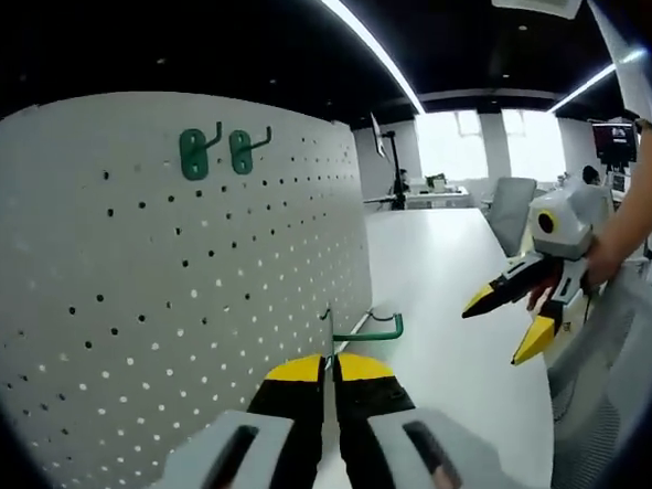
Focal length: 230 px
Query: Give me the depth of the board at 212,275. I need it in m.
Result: 0.181 m or so.
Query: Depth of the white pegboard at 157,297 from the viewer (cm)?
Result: Estimated at 13.6 cm.
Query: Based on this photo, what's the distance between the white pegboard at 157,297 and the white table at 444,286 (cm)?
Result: About 58.3 cm.
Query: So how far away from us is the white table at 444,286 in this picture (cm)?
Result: Around 53.2 cm.
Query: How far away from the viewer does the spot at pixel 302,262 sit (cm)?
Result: 28.6 cm from the camera.
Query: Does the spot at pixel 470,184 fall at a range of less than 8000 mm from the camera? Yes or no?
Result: yes
